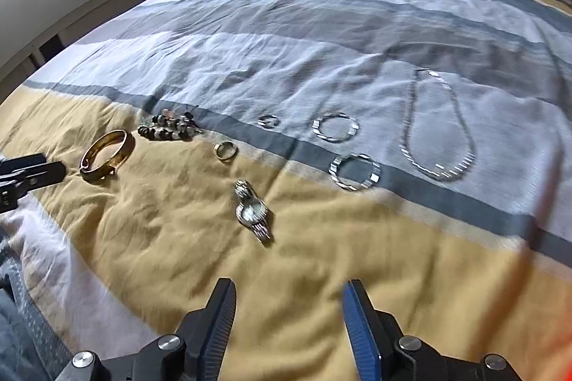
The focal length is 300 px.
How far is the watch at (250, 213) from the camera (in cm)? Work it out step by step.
True size ≈ 2.4 cm
Edges: (240, 222), (264, 203)
Apparent size = sqrt((264 - 240)^2 + (222 - 203)^2) = 31 px
Depth = focal length * true size / apparent size = 300 * 2.4 / 31 = 23.2 cm
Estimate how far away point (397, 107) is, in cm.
27.2
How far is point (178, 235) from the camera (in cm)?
22.0
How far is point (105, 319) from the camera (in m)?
0.183
